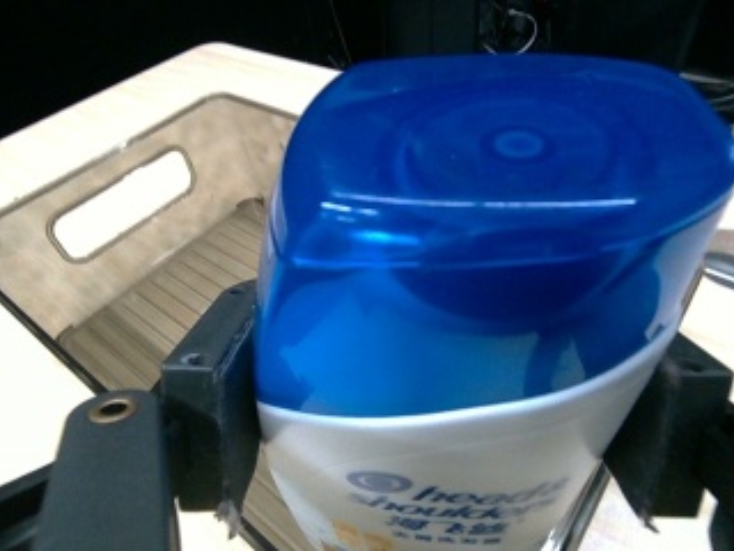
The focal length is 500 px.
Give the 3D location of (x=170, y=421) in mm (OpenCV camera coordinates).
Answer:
(-27, 20, 70)

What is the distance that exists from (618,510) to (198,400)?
6.98 inches

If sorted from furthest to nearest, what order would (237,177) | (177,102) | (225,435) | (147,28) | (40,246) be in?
(147,28)
(177,102)
(237,177)
(40,246)
(225,435)

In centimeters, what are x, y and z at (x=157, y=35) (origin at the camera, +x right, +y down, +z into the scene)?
(-37.7, -43.2, 89.5)

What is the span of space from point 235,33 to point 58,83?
14.59 inches

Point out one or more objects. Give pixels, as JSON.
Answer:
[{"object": "blue cap", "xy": [494, 216]}, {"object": "white shampoo bottle", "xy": [436, 483]}]

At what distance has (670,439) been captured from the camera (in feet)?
0.227

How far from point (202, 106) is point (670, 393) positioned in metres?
0.274

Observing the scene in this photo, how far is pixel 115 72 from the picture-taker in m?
0.863

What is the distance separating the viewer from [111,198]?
358 mm

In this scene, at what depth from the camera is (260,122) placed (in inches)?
11.19

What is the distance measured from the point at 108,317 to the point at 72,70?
28.33 inches

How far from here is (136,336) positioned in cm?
26.8

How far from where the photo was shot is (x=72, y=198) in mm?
244

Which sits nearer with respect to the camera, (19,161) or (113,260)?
(113,260)

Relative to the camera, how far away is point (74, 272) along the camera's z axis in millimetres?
265

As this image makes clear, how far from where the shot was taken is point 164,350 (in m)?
0.259

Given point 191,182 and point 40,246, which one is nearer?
point 40,246
